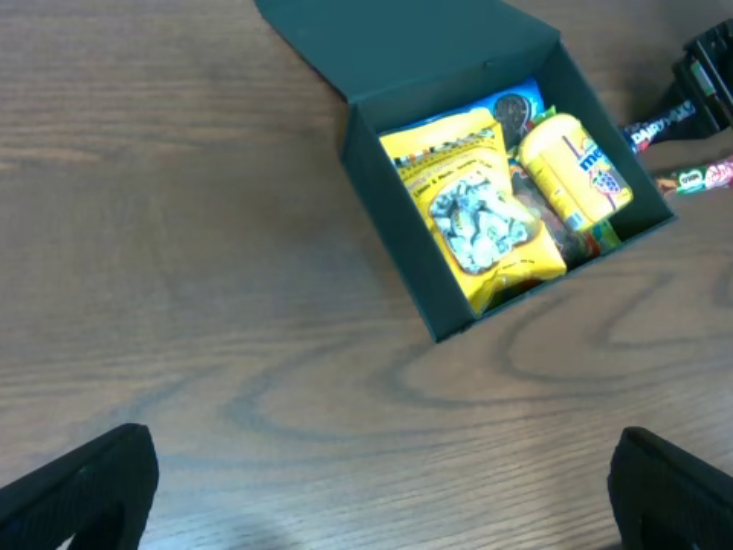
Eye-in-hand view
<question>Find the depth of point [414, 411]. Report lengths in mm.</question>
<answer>~379mm</answer>
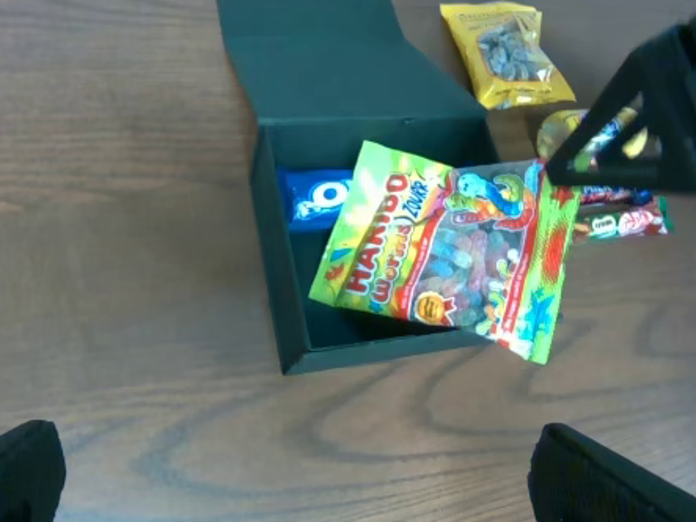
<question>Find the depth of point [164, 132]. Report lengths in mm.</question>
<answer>~448mm</answer>
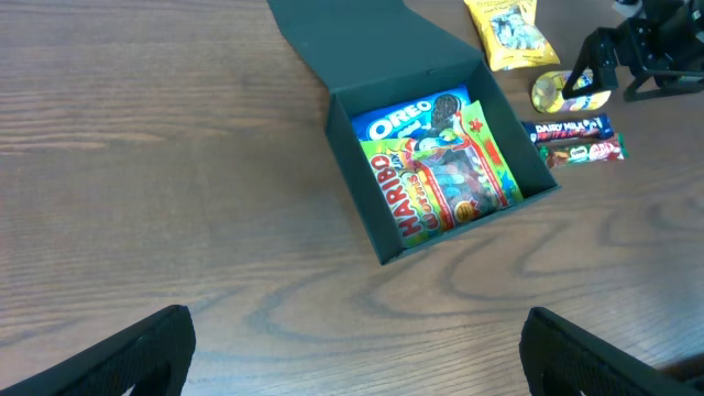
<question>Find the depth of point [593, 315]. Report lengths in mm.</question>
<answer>~426mm</answer>
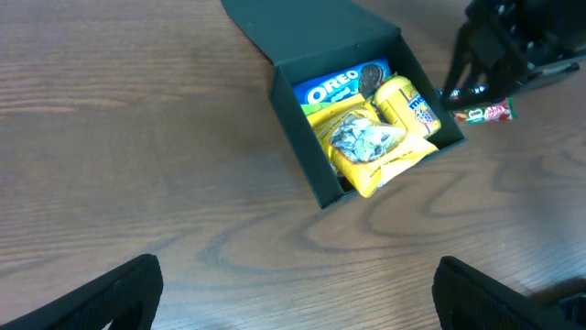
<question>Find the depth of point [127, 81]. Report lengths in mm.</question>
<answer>~405mm</answer>
